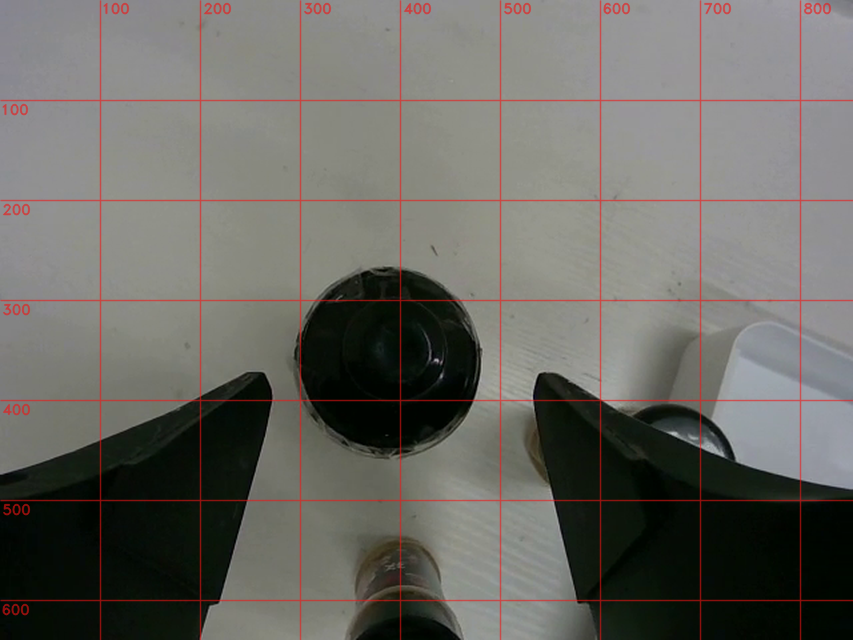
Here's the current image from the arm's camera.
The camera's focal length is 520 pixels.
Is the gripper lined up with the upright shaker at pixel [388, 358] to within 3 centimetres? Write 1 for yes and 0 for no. 1
